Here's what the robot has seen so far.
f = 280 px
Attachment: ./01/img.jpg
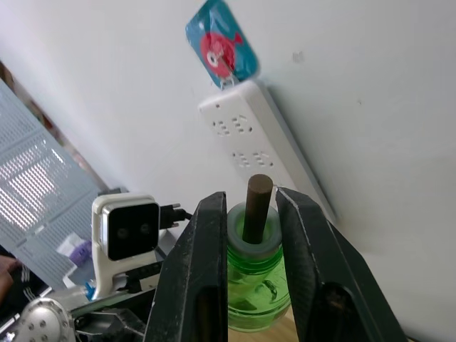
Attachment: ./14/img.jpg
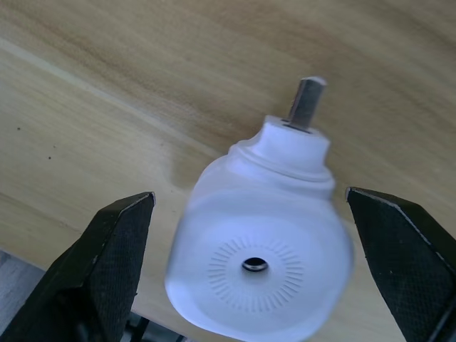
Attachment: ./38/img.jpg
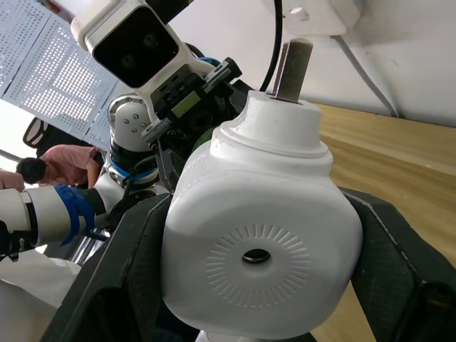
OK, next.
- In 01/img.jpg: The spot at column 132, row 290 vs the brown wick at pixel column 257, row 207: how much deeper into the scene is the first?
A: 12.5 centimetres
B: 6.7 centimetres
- A
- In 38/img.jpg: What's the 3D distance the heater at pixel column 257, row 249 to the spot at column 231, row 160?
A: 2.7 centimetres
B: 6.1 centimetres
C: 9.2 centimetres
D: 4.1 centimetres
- A
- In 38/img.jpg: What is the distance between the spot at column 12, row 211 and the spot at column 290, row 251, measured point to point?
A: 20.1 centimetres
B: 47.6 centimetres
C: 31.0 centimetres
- C
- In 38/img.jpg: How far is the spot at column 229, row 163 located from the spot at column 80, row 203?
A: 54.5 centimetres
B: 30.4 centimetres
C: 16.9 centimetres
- B
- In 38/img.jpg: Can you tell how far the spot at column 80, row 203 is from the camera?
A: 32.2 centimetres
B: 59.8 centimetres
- A
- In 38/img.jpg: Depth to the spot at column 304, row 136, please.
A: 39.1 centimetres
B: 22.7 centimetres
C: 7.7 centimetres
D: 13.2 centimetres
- C
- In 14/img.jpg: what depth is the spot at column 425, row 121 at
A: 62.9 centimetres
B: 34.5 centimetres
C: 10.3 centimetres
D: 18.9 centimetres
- C
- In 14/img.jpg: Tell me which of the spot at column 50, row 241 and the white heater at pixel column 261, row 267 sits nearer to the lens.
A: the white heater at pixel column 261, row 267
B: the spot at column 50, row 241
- A
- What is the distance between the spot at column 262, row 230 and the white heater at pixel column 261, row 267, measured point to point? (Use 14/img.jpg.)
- 1.4 centimetres
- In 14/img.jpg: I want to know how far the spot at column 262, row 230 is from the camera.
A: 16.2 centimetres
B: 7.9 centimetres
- B
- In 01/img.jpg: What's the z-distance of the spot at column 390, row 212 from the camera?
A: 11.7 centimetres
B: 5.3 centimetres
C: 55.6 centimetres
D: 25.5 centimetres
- D
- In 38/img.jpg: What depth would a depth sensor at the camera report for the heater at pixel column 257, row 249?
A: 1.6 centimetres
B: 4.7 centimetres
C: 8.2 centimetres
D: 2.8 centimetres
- C
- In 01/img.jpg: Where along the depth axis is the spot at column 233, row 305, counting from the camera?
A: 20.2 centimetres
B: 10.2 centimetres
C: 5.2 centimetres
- B
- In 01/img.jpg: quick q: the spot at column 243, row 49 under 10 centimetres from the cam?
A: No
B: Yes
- A
